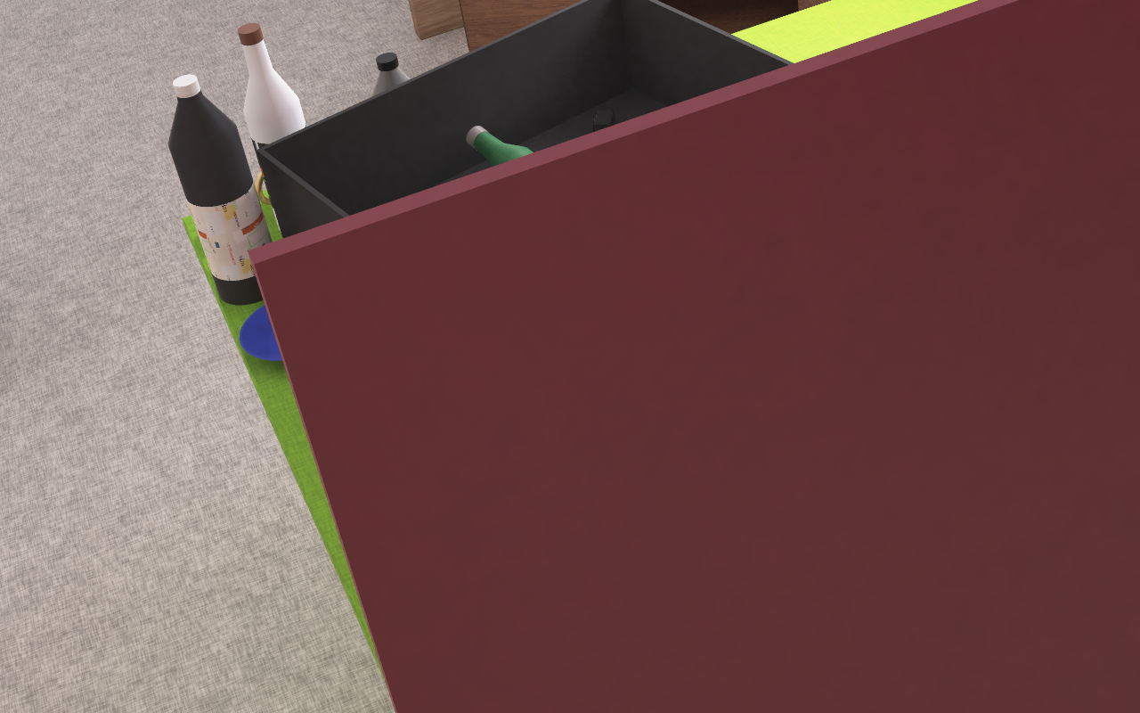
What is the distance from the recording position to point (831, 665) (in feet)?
5.513

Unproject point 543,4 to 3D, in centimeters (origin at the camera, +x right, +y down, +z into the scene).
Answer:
(-5.2, -69.9, 329.8)

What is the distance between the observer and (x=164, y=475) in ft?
10.319

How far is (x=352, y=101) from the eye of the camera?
422.1cm

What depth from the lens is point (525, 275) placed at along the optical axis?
127.6 cm

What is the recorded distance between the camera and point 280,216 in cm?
221.5

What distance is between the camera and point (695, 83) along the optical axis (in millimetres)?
2347

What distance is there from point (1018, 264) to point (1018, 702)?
1.978ft

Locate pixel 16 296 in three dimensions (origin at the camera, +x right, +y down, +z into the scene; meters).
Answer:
(-1.241, -0.135, 3.723)

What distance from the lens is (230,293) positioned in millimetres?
2184

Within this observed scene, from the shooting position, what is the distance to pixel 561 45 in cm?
238.2

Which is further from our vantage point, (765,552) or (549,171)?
(765,552)

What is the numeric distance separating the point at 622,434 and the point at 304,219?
0.866 meters

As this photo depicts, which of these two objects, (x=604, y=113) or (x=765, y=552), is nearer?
(x=765, y=552)

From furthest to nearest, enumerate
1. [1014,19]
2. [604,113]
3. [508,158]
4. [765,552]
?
[604,113]
[508,158]
[765,552]
[1014,19]

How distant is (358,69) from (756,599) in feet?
9.955

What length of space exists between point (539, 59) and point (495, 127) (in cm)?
11.4
